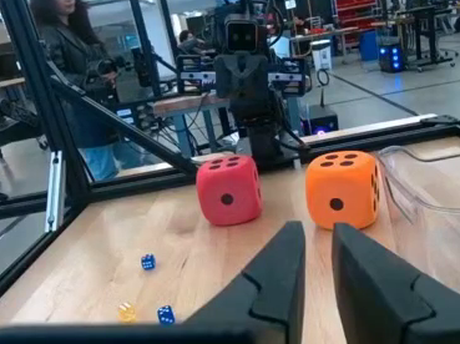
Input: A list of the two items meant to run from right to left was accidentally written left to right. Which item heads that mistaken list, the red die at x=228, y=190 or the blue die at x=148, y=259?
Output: The blue die.
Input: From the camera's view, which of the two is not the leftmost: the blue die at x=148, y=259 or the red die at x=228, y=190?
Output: The red die.
